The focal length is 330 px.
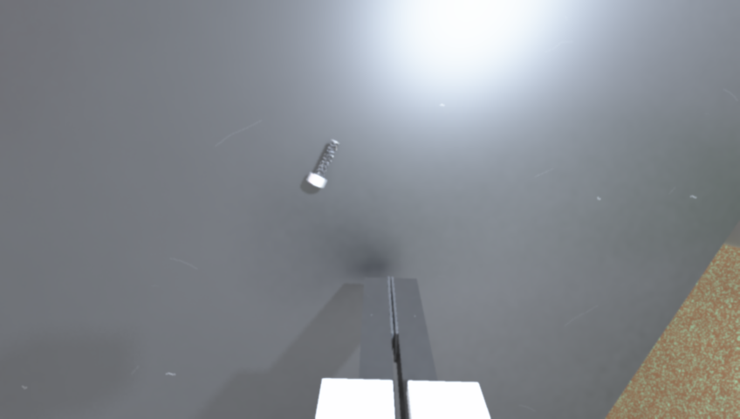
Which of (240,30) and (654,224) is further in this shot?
(654,224)

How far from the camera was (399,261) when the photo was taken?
0.182 meters

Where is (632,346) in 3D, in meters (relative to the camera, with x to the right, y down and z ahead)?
(0.177, 0.093, 0.220)

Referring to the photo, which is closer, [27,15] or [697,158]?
[27,15]

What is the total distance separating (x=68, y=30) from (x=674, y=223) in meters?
0.338

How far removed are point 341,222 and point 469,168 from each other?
0.246 feet

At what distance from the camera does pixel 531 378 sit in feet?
0.694

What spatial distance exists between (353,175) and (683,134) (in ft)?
0.654

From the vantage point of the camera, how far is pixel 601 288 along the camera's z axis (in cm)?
20.7

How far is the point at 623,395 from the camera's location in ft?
1.466

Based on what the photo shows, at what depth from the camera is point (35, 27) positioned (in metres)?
0.136

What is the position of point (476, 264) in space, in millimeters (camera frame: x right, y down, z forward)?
(62, 32, 190)

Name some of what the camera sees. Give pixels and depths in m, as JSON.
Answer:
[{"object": "bolt", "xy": [323, 167], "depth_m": 0.158}]

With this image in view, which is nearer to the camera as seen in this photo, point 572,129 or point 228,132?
point 228,132

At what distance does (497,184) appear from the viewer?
0.182 meters

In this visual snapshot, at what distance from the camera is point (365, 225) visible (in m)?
0.175

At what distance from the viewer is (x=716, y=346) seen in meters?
0.388

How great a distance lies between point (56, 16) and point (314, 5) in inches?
4.24
